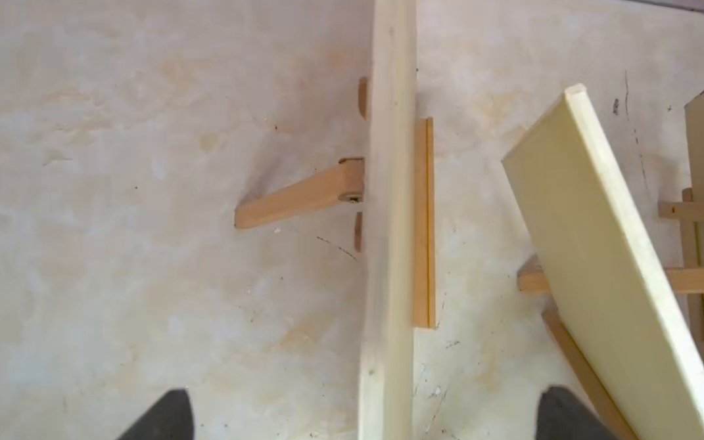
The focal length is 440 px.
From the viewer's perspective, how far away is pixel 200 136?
45.2cm

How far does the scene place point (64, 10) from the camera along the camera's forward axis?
44.1 centimetres

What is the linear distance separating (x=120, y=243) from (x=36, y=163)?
0.107m

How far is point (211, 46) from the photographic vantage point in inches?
18.22

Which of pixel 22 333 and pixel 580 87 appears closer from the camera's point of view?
pixel 580 87

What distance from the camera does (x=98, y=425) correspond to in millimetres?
414

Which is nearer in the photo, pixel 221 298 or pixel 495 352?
pixel 221 298

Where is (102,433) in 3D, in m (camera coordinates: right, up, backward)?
(-0.216, -0.171, -0.415)

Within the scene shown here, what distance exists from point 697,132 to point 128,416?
2.070 ft

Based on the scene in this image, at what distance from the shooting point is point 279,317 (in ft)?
1.471

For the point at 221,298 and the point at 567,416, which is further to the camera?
the point at 221,298

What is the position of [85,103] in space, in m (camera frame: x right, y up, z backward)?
(-0.263, 0.110, -0.436)

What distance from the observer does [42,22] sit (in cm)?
43.7

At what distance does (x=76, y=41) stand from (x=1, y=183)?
14.7cm

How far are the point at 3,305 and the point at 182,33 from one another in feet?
0.948

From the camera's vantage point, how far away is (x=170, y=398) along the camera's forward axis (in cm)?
9.6

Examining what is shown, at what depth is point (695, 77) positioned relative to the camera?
22.22 inches

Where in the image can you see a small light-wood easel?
(422, 217)
